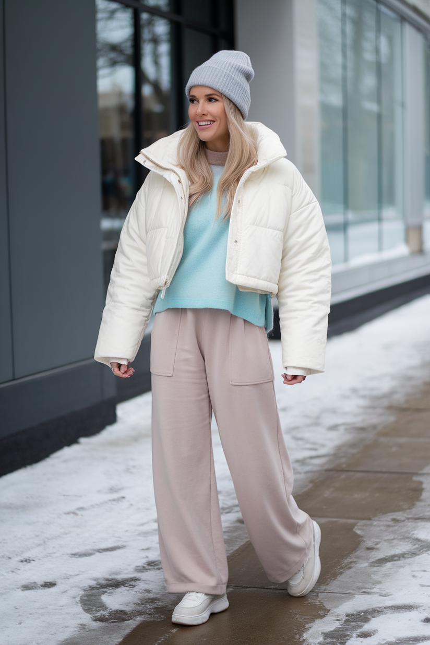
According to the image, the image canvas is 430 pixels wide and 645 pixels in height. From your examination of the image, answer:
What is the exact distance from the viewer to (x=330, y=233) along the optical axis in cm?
1220

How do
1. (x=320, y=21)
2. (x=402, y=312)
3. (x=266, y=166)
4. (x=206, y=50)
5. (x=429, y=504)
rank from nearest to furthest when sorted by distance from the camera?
(x=266, y=166)
(x=429, y=504)
(x=206, y=50)
(x=320, y=21)
(x=402, y=312)

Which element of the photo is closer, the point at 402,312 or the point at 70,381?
the point at 70,381

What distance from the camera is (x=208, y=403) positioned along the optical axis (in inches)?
124

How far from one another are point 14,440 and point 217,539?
93.8 inches

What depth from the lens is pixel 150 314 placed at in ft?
10.9

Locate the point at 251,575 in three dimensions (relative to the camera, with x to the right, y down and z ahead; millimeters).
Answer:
(160, 1098, 3596)

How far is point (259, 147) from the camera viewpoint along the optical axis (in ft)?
10.1

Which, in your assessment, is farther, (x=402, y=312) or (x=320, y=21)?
(x=402, y=312)

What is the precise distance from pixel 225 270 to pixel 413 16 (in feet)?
47.9

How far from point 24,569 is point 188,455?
1.16 meters

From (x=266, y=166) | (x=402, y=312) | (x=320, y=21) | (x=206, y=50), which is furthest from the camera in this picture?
(x=402, y=312)

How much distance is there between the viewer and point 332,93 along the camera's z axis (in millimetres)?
12078

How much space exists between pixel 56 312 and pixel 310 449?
195 centimetres

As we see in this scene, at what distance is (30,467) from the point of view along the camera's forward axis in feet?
17.4

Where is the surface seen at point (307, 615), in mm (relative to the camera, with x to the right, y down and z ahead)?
(351, 1116, 3154)

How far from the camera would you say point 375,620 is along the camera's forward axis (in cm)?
308

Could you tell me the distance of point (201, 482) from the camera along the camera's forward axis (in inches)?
123

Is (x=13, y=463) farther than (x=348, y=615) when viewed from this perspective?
Yes

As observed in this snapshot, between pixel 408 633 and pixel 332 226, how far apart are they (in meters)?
9.81

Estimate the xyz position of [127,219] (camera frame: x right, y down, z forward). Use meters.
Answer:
(-0.34, -0.41, 3.25)

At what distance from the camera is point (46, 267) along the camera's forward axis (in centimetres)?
550

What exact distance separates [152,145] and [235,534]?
1.99 metres
